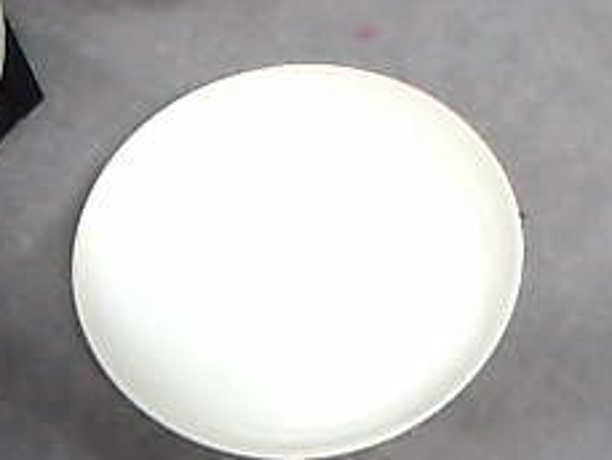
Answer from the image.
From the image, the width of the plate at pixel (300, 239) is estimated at 20 cm.
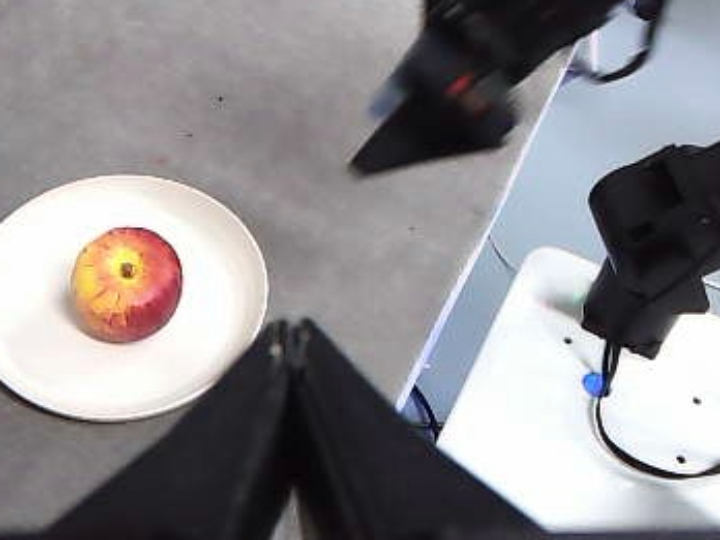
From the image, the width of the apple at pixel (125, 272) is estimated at 7 cm.
